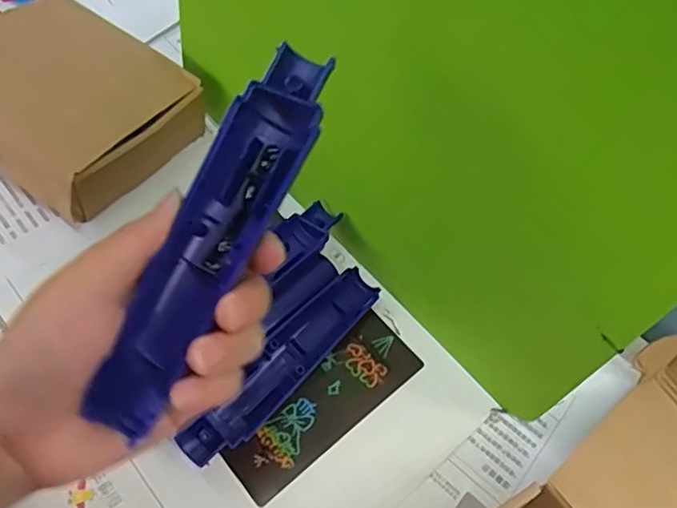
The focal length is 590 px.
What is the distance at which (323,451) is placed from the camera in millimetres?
381

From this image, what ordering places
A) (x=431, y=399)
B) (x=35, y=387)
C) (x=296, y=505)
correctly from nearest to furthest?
1. (x=35, y=387)
2. (x=296, y=505)
3. (x=431, y=399)

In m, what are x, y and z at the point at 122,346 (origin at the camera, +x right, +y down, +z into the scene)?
(-0.083, 0.036, 0.228)

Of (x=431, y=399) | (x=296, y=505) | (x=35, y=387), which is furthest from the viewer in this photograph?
(x=431, y=399)

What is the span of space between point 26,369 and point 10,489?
2.20 inches

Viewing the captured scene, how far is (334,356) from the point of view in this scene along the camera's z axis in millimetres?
413

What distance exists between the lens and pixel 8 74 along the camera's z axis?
44.8 centimetres

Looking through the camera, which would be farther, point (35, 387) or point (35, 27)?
point (35, 27)

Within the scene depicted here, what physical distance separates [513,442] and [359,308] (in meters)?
0.137

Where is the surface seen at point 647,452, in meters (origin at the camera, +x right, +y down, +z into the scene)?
(0.201, 0.129, 0.385)

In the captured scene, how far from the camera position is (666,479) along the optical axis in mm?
378

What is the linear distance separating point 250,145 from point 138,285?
0.241 feet

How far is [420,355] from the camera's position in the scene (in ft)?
1.378

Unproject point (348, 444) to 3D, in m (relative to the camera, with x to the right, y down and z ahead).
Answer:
(0.007, 0.124, 0.384)

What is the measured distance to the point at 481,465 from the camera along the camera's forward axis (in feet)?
1.265

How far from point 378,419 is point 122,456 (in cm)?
19.0

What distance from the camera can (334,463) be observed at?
377mm

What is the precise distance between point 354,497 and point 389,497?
0.022 m

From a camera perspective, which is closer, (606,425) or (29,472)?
(29,472)

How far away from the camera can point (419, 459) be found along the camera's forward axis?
0.384m

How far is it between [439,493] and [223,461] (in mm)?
138

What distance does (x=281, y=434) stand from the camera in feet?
1.257

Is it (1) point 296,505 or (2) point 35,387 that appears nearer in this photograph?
(2) point 35,387
